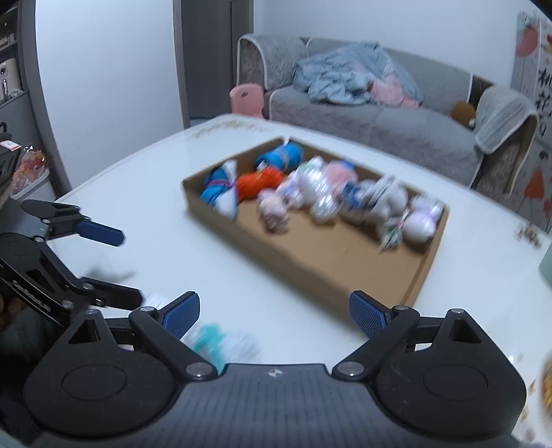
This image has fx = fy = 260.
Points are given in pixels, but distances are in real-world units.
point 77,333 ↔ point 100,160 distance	148.1cm.
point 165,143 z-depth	57.9cm.
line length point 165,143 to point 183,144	5.8cm.
